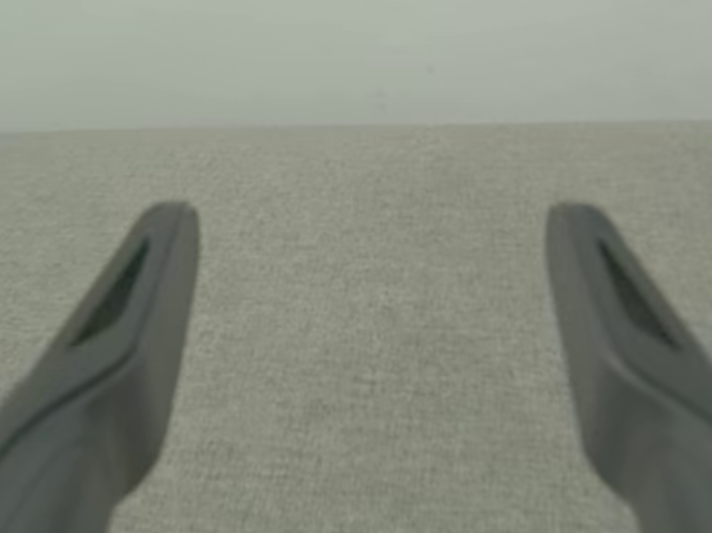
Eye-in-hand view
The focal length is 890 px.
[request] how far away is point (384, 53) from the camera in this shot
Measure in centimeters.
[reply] 63
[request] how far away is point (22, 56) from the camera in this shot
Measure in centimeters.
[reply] 68
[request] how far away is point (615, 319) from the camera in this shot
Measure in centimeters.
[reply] 9
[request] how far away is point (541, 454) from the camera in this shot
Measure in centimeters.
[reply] 27
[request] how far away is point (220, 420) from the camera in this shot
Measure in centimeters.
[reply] 29
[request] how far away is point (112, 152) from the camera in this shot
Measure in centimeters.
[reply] 48
